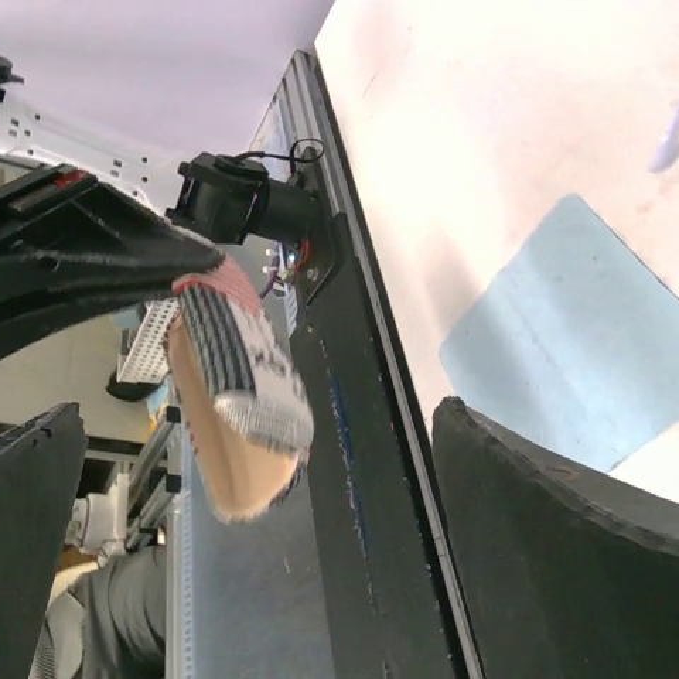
lateral correction for the light blue cloth @ (x=579, y=354):
right
the light blue cloth @ (x=579, y=354) axial distance ahead of gripper (mm):
110
